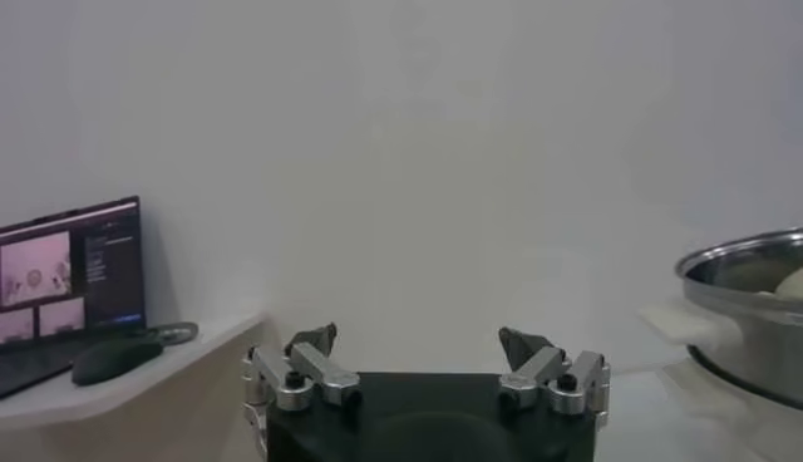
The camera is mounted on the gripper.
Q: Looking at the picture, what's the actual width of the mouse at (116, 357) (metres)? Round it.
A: 0.05 m, roughly.
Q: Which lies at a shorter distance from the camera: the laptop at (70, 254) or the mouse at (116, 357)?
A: The mouse, I think.
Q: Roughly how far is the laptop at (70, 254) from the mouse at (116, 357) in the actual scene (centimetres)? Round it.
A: Around 41 cm.
